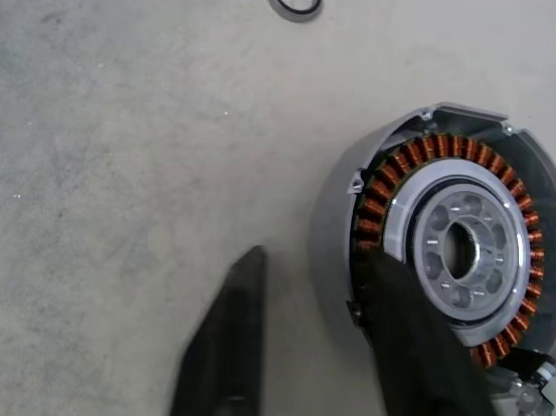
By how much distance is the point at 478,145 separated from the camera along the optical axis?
0.12 metres

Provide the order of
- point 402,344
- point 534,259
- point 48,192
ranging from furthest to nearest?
1. point 534,259
2. point 48,192
3. point 402,344

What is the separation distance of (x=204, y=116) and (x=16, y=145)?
1.92 inches

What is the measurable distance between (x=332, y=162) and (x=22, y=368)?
99 millimetres

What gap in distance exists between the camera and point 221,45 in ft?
0.39

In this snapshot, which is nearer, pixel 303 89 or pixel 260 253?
pixel 260 253

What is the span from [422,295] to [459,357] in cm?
1.3

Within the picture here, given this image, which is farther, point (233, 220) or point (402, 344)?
point (233, 220)

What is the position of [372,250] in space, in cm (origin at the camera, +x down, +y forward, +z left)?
(1.0, 9.0, -2.1)

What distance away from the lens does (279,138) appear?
12.2 centimetres

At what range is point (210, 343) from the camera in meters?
0.07

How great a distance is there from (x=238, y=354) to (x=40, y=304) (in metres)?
0.06

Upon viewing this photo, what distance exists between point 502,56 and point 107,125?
156 mm

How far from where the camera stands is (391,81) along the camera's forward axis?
14.3cm

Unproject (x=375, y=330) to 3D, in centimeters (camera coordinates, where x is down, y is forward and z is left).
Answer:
(2.5, 8.3, -2.0)

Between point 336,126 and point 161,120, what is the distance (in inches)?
2.18

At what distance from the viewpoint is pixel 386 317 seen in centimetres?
7.9

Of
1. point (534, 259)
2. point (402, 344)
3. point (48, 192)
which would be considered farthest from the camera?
point (534, 259)

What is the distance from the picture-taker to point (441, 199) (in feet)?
0.34

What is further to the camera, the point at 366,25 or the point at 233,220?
the point at 366,25

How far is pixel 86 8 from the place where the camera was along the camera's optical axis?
108mm

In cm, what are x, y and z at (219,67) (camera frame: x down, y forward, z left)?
(-4.2, 11.9, 1.8)

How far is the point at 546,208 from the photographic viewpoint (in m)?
0.13
